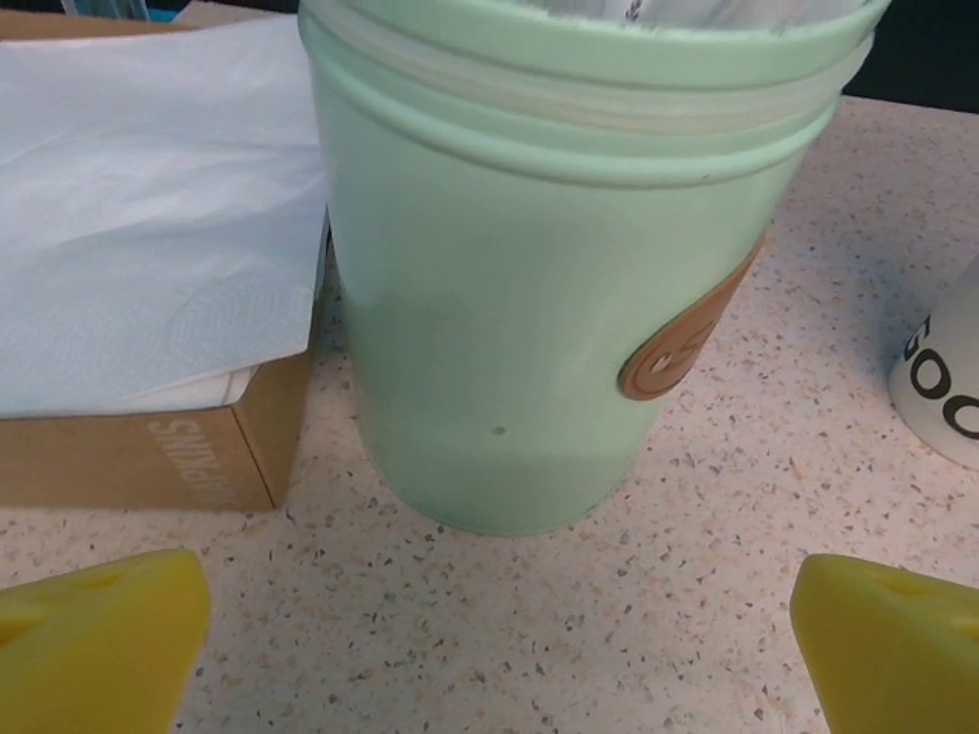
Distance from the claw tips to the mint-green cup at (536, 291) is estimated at 5 cm.
